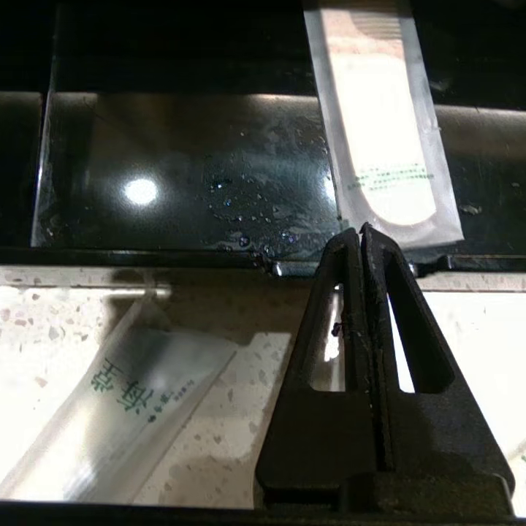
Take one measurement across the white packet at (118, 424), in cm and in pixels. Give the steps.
Physical span ≈ 3.4 cm
Edges: (73, 391), (162, 456)
Apparent span = sqrt((162 - 73)^2 + (456 - 391)^2) = 110 px
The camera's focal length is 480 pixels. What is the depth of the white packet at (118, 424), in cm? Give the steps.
Distance from the camera = focal length * physical span / apparent span = 480 * 3.4 / 110 = 14.8 cm
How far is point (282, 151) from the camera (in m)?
0.159
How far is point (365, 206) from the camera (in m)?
0.152
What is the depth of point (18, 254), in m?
0.109
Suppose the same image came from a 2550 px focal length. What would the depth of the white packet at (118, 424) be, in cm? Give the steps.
Distance from the camera = focal length * physical span / apparent span = 2550 * 3.4 / 110 = 78.8 cm
